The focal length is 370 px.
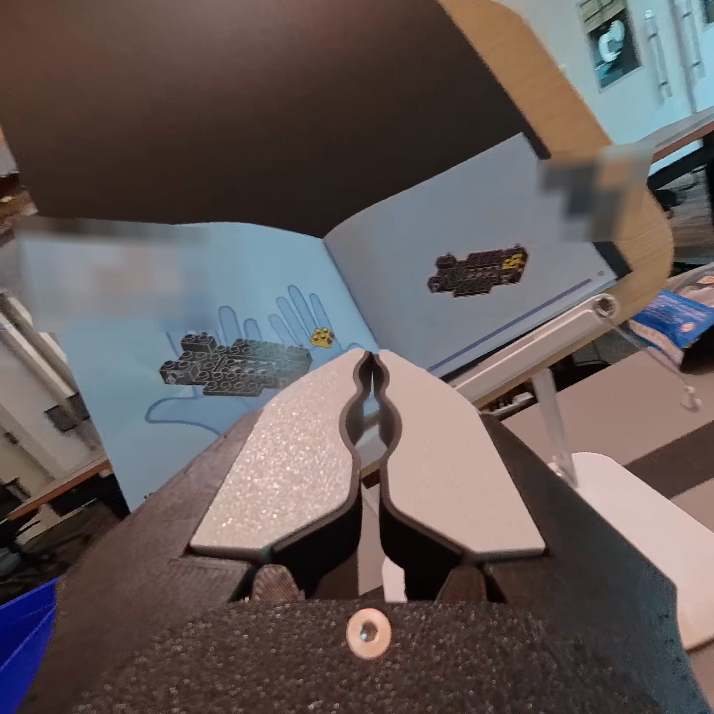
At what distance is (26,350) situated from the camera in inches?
171.49

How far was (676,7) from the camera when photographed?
3.79m

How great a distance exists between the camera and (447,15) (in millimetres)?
247

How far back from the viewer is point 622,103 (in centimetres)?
401.6

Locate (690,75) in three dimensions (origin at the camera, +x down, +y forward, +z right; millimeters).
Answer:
(-2960, 3941, 3568)

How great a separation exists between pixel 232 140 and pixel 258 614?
10.30 inches

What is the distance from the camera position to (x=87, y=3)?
27.9cm

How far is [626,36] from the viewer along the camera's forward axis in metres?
3.85

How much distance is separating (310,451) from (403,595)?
0.28 metres

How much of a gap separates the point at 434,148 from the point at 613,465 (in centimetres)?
28.6

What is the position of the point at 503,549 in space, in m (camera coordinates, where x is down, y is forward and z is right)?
(0.034, 0.060, 0.026)

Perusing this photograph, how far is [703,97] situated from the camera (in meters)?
4.00

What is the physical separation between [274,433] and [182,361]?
0.07m

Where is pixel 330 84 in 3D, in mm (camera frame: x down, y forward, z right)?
(-167, 243, -15)

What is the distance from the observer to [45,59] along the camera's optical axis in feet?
0.89

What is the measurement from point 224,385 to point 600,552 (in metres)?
0.13

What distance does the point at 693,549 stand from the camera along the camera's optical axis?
0.21 meters

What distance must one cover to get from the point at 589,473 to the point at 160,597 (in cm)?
34.5
